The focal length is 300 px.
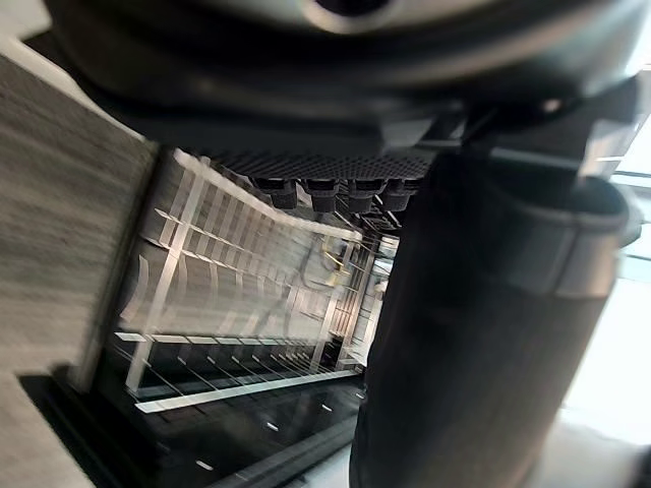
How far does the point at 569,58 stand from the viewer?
39 mm

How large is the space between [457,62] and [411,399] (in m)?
0.058

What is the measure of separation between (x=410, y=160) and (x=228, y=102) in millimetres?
41

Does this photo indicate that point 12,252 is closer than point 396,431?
No

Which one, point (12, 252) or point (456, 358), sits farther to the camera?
point (12, 252)

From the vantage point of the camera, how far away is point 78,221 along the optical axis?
0.550 m

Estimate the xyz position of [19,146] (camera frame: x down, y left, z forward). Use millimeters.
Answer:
(-174, 497, 460)

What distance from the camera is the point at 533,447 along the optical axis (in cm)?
5.6

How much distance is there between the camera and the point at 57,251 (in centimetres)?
53.0

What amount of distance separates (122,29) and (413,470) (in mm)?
92

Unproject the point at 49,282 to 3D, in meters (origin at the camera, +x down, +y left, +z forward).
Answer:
(0.042, 0.511, 0.528)

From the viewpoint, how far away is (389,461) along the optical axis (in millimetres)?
67

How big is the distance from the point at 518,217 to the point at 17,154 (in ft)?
2.263

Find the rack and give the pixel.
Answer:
[203,294]

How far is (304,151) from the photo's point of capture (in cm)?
6.0

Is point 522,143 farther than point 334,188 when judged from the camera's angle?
No

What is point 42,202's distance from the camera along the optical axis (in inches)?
19.61

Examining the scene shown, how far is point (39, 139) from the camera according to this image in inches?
18.85
